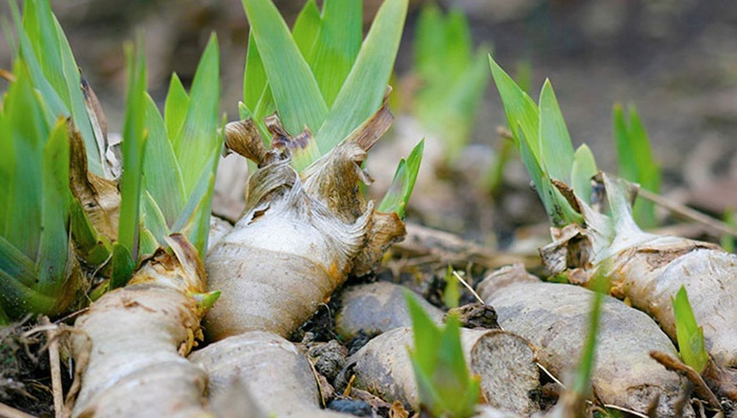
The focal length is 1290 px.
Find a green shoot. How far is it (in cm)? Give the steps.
Pixel: (131, 168)
Edges: (124, 283), (138, 48)
Apparent span = sqrt((138 - 124)^2 + (283 - 48)^2) = 235 px
Real span ≈ 6.0 cm
Distance = focal length * real span / apparent span = 1290 * 6.0 / 235 = 32.9 cm
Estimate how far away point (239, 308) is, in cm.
35.3
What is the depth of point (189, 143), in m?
0.386
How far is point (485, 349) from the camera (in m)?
0.331
